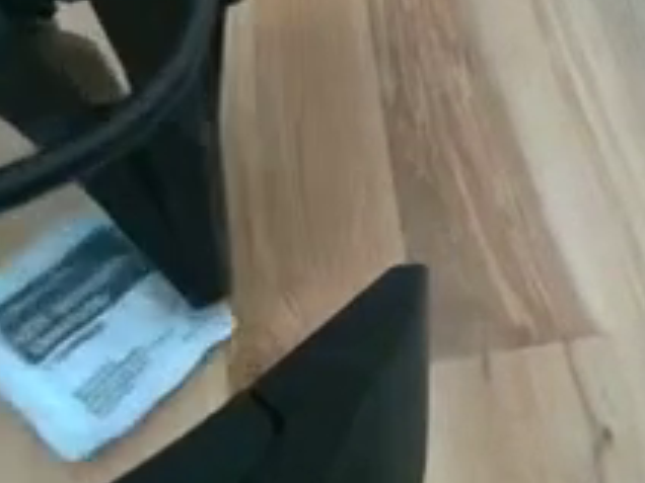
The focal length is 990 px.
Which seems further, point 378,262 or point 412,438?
point 378,262

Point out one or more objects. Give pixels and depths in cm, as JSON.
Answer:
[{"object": "square packet", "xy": [86, 332], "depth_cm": 23.7}]

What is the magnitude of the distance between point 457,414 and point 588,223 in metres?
0.059

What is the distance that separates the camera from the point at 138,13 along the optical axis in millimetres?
203

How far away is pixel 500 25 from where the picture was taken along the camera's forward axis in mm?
279

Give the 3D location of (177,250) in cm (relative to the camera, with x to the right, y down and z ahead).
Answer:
(-3.1, 0.1, 22.3)

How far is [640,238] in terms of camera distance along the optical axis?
232 millimetres

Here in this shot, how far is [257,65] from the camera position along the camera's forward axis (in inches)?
11.13

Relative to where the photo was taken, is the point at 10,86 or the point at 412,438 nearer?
the point at 412,438

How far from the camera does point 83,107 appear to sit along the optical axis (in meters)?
0.215

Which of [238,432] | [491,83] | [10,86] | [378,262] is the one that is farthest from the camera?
[491,83]

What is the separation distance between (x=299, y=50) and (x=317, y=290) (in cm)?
8.2

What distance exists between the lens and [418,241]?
9.46 inches

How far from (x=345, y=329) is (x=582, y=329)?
143mm

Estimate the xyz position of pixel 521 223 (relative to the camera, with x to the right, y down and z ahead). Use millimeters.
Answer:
(49, -4, 239)

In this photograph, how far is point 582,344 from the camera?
0.716 ft

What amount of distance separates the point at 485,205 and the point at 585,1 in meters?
0.081

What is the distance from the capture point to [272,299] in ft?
0.778
